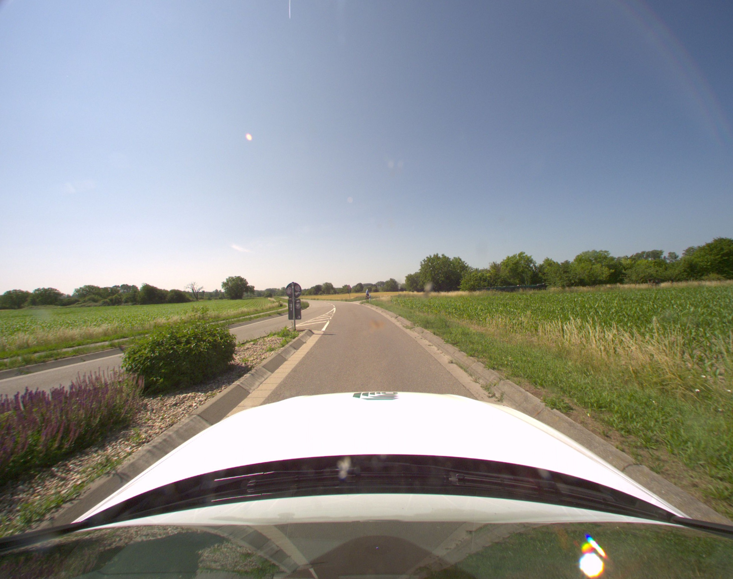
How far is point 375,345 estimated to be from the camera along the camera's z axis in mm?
7394

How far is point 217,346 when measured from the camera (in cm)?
480

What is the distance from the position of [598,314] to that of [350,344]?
36.6 ft

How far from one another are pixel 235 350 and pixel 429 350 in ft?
14.4

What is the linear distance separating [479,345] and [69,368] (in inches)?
386

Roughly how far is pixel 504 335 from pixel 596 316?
20.9ft

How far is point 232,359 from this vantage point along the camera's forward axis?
5029 mm

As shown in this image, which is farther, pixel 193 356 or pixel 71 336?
pixel 71 336

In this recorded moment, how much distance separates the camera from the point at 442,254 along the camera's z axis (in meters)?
71.1

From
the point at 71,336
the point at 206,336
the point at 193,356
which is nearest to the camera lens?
the point at 193,356

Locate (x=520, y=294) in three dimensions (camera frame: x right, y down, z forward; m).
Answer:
(21.19, 0.93, 39.07)

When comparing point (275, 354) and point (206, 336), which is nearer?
point (206, 336)

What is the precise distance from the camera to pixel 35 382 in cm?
555

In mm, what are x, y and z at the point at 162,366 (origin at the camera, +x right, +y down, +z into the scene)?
(-3193, 1191, 4190)

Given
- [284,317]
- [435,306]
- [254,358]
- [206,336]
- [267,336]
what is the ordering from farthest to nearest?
[435,306]
[284,317]
[267,336]
[254,358]
[206,336]

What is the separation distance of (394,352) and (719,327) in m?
9.19

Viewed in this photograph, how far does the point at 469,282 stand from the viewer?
50.1 meters

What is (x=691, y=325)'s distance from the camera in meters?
8.84

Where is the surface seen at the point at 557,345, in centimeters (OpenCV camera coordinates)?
(407, 125, 601)

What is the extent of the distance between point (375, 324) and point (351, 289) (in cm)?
3739

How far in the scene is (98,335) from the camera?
12121 mm

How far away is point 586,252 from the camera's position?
62.2 m

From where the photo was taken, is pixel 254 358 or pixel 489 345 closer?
pixel 254 358
